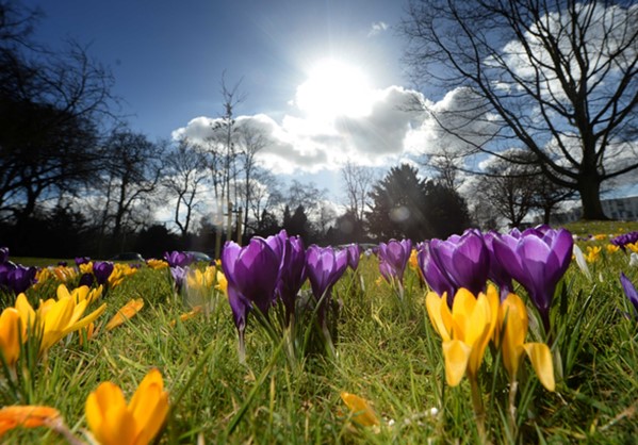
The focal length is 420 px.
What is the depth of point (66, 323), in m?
0.246
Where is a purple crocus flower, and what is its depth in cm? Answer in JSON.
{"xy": [536, 262], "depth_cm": 26.1}
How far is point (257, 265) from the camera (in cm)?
30.1
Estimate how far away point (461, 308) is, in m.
0.207
